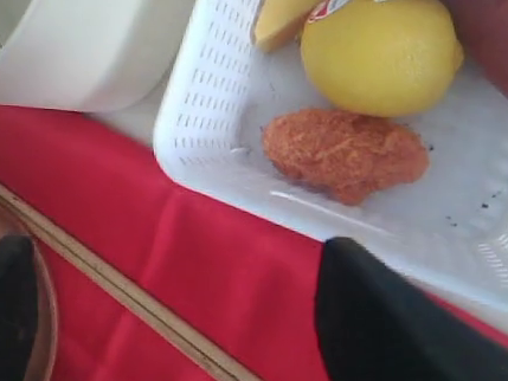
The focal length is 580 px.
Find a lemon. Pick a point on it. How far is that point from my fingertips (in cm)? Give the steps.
Where the fingertips would meet: at (181, 280), depth ≈ 12.0 cm
Lemon: at (385, 59), depth ≈ 23.6 cm
Forward = object depth - fingertip depth = 23.6 - 12.0 = 11.6 cm
Right of the fingertips ≈ 8.4 cm
Down from the fingertips ≈ -5.7 cm
Straight-line distance = √(forward² + right² + down²) = √(11.6² + 8.4² + (-5.7)²) = 15.4 cm
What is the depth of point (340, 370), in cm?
10.6
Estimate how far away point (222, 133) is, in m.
0.283
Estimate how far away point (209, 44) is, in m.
0.241
